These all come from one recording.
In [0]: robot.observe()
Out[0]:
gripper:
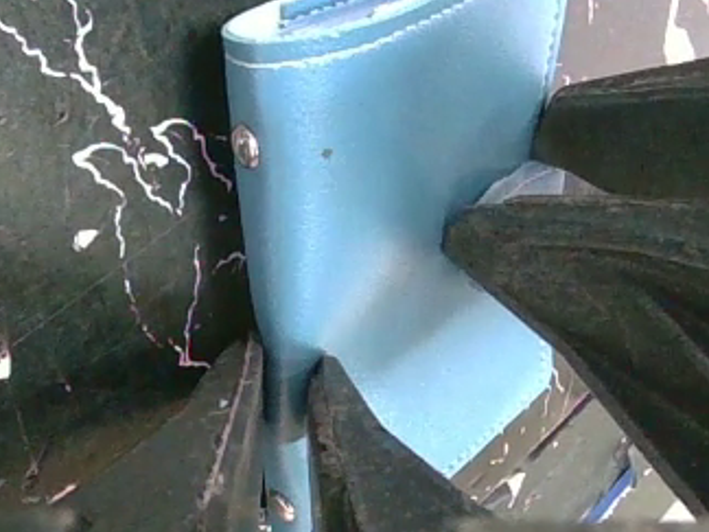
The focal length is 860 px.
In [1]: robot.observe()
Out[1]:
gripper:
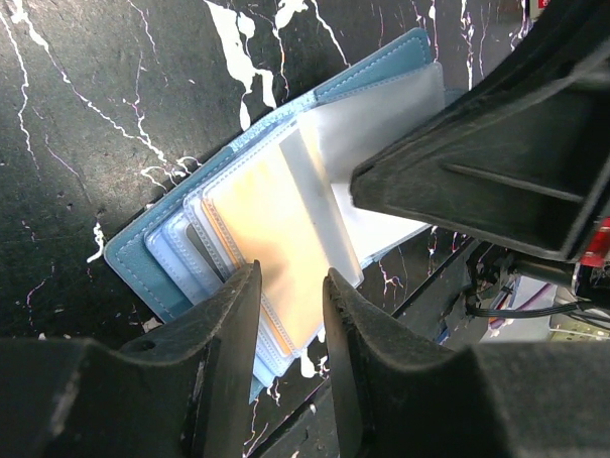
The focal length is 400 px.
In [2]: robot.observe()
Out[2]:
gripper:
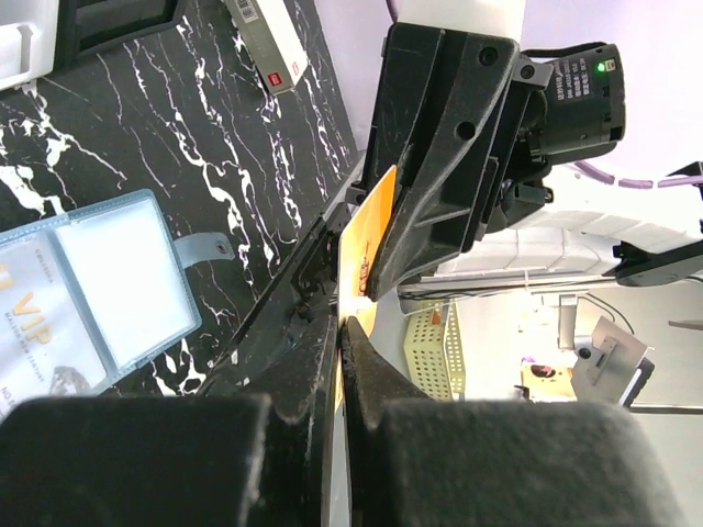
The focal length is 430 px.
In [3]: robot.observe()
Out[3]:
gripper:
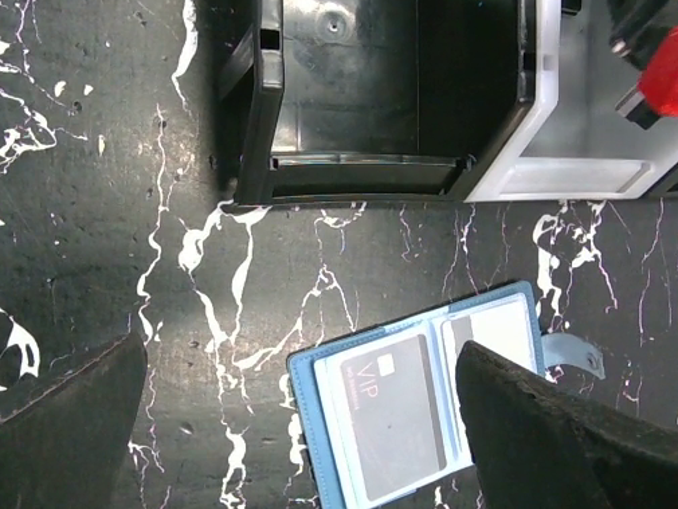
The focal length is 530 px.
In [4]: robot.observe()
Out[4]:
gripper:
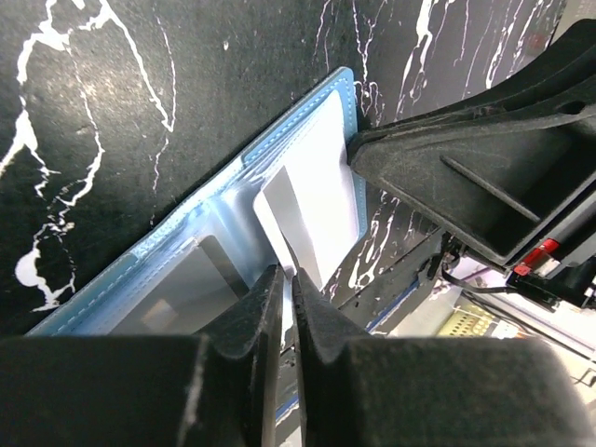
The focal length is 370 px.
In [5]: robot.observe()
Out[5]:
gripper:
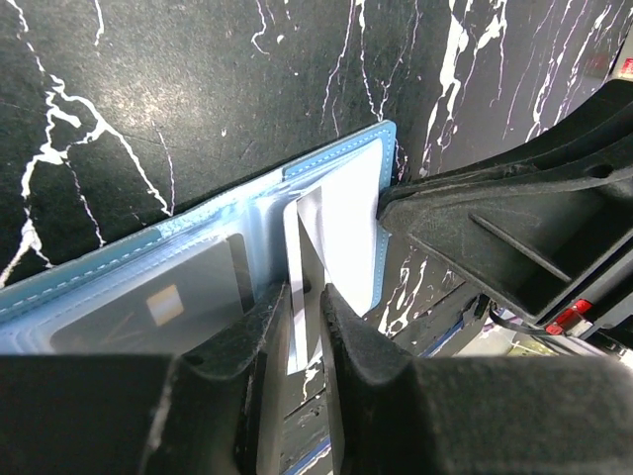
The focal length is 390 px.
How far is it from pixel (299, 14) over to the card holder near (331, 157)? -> About 47 mm.
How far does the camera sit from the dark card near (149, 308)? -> About 107 mm.
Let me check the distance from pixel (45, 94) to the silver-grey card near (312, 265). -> About 97 mm.
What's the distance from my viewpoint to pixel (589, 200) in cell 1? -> About 133 mm.
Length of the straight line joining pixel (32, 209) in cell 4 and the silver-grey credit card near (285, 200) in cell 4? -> About 77 mm.
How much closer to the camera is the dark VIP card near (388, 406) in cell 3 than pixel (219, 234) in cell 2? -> 79 mm.
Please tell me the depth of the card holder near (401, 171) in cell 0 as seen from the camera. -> About 138 mm.
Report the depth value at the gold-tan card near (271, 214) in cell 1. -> About 152 mm.
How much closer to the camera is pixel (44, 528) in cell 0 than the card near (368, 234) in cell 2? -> 115 mm.
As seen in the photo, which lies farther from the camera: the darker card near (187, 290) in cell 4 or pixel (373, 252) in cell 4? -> Pixel (373, 252) in cell 4.
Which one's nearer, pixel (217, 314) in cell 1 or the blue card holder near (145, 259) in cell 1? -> Pixel (217, 314) in cell 1.
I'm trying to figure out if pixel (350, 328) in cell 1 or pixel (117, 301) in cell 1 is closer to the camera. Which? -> Pixel (350, 328) in cell 1.
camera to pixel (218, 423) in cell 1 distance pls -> About 74 mm.
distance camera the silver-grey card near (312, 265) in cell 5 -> About 146 mm.
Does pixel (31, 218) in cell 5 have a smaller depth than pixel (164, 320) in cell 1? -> Yep.
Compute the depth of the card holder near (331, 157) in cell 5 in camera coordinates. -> About 137 mm.
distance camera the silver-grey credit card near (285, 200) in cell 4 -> About 133 mm.
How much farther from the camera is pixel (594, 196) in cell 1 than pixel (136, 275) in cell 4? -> 30 mm.
